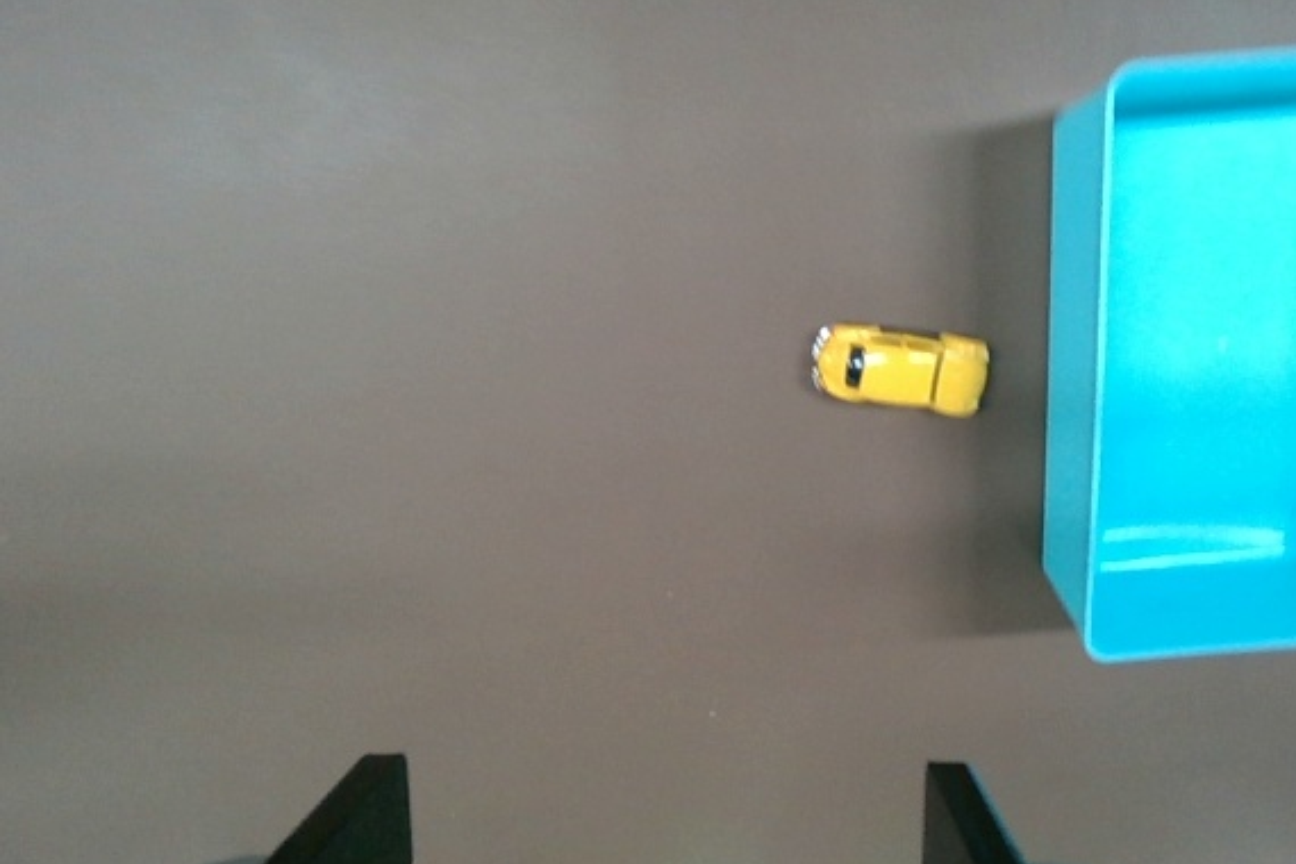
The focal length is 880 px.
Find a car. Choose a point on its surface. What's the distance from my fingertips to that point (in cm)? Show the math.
Where the fingertips would meet: pixel (675, 778), depth ~ 16.4 cm
Car: pixel (903, 364), depth ~ 53.0 cm
Ahead = object depth - fingertip depth = 53.0 - 16.4 = 36.6 cm
Right of the fingertips ~ 11.3 cm
Down from the fingertips ~ -11.6 cm
Straight-line distance = sqrt(ahead**2 + right**2 + down**2) = sqrt(36.6**2 + 11.3**2 + (-11.6)**2) = 40.0 cm
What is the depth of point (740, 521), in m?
0.592
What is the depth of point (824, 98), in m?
0.517
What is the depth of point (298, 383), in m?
0.561
